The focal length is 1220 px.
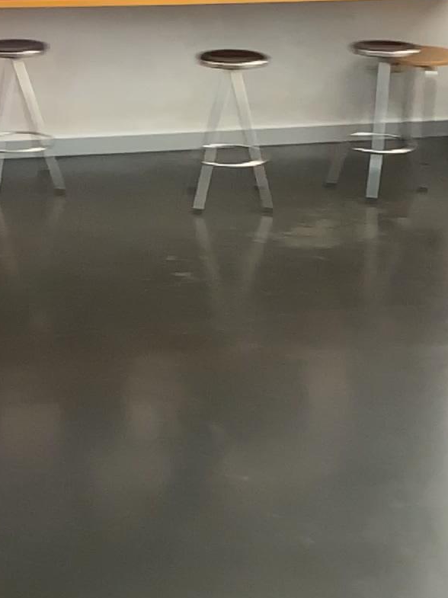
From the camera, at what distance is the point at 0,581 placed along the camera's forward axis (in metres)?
2.57

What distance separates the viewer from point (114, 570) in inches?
103

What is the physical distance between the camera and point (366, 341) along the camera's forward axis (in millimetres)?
3674

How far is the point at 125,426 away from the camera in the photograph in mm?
3198

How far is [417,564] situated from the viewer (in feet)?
8.71

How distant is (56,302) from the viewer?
3.92 m

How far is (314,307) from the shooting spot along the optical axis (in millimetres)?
3905

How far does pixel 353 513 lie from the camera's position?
2.83 metres

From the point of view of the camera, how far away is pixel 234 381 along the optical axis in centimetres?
343
